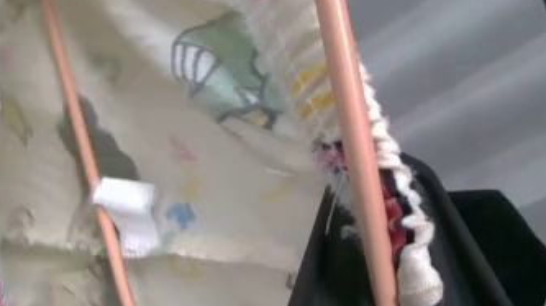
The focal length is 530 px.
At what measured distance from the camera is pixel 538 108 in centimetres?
96.8

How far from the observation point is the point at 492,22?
41.31 inches

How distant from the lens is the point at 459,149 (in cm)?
107.5

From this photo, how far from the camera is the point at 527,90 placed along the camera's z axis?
98.6 cm

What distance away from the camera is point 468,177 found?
1058 mm

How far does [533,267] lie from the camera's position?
48.1 centimetres

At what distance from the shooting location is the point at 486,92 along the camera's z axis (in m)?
1.04

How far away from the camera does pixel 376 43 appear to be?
4.073ft

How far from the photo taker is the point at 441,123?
43.57 inches
